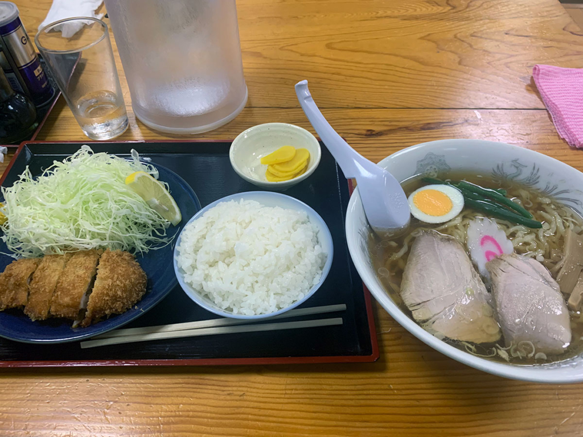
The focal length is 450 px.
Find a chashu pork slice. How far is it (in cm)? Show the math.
Position in the image: (447, 291)
Endpoints: (415, 239), (481, 342)
Size in pixels = sqrt((481 - 415)^2 + (342 - 239)^2) = 122 px
Physical size ≈ 8.2 cm
Distance from the camera = focal length * physical size / size in pixels = 450 * 8.2 / 122 = 30.2 cm
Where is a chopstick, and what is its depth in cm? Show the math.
Position in the image: (214, 332)
Endpoints: (81, 342), (341, 320)
Size in pixels = sqrt((341 - 81)^2 + (342 - 320)^2) = 261 px
Physical size ≈ 18.6 cm
Distance from the camera = focal length * physical size / size in pixels = 450 * 18.6 / 261 = 32.1 cm
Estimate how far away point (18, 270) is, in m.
0.345
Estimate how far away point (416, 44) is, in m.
0.553
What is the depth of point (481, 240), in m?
0.335
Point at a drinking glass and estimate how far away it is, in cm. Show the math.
Position in the image: (86, 75)
Endpoints: (62, 20), (113, 137)
Size in pixels = sqrt((113 - 62)^2 + (137 - 20)^2) = 128 px
Physical size ≈ 12.9 cm
Distance from the camera = focal length * physical size / size in pixels = 450 * 12.9 / 128 = 45.4 cm
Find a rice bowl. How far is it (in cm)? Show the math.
Position in the image: (253, 255)
Endpoints: (175, 267), (331, 243)
Size in pixels = sqrt((331 - 175)^2 + (267 - 243)^2) = 158 px
Physical size ≈ 12.1 cm
Distance from the camera = focal length * physical size / size in pixels = 450 * 12.1 / 158 = 34.5 cm
